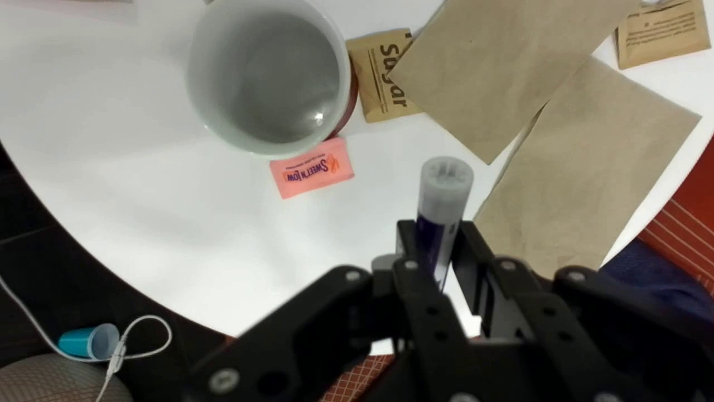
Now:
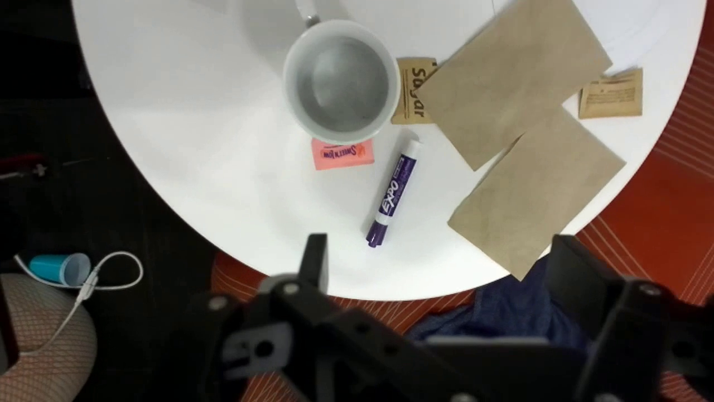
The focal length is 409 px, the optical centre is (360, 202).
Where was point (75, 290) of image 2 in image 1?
[104, 363]
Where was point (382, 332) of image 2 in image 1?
on the gripper
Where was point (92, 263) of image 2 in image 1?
[120, 333]
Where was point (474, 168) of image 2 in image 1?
[487, 161]
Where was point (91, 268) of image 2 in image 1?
[119, 337]
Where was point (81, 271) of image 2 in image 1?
[110, 342]
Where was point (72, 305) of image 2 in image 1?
[104, 379]
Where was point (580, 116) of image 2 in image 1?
[621, 65]
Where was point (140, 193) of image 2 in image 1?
hidden
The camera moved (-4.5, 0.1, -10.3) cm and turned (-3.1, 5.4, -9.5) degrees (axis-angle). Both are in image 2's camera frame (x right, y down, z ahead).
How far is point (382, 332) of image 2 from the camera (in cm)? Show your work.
In image 1: it moves with the camera, so can't triangulate
Estimated depth ≈ 9.0 cm
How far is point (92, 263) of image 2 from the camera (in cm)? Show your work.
In image 1: (120, 333)
Lens distortion: small
Without the rotation = (120, 333) rotated by (3.1, -5.4, 9.5) degrees = (51, 270)
Parallax in x = 51 - 92 = -41 px
Pixels from centre = 51 - 360 = -309 px
Depth = (focal length * move right - pixels from centre * move ahead) / parallax = (409 * (-4.5) - (-309) * (-10.3)) / (-41) = (-1840.5 - 3182.7) / (-41) = -5023.2 / (-41) = 122.5 cm
